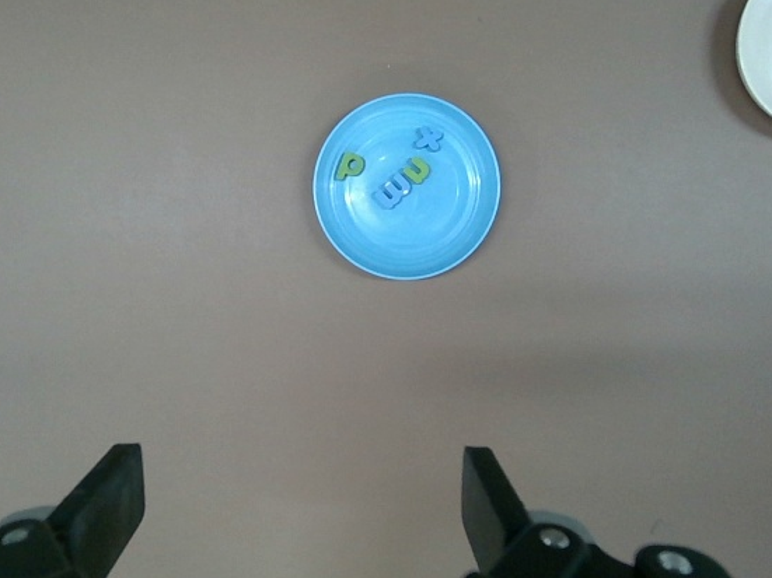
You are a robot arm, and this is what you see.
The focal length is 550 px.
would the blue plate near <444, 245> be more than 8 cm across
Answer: yes
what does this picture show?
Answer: a blue plate with a few small colorful letter shapes on it, seen from above with black gripper fingers at the bottom of the frame.
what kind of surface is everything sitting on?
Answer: a plain grayish-beige surface
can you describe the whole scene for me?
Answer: a round blue plate sits on a plain grayish-beige surface, holding four small letter-shaped pieces, two green and two blue. part of a white round object pokes in at the top right edge. two black gripper fingers reach in from the bottom corners.
